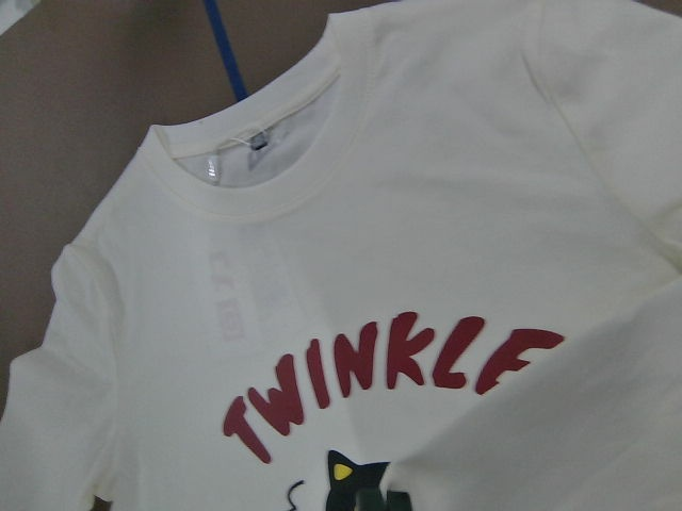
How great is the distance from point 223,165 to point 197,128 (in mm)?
38

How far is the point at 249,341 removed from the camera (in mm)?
356

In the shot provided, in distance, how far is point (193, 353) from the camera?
37.4 cm

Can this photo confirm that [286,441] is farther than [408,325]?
Yes

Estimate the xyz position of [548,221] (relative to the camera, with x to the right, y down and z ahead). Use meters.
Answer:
(0.118, -0.018, 0.284)

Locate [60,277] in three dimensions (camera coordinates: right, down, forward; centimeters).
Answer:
(-24.6, 2.0, 42.9)

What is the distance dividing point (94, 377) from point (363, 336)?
24.4 centimetres

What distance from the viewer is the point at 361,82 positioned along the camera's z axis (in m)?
0.329

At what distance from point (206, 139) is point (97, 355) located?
0.662 feet

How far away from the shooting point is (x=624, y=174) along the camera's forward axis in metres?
0.270

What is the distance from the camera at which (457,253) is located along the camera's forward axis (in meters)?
0.303

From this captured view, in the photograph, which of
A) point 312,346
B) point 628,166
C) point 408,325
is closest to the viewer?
point 628,166

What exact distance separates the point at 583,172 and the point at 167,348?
1.033ft

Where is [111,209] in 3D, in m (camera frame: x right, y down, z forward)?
(-0.192, -0.037, 0.409)

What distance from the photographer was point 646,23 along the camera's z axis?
0.266 m

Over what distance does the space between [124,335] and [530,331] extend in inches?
12.16

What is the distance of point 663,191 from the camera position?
26.2 cm

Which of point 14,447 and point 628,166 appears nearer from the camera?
point 628,166

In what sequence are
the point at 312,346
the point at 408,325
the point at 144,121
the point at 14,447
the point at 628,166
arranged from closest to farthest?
the point at 628,166 → the point at 408,325 → the point at 312,346 → the point at 144,121 → the point at 14,447

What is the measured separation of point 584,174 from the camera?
0.277 metres

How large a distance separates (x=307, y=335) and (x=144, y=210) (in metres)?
0.174

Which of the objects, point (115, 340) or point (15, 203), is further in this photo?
point (15, 203)

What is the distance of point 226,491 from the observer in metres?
0.359
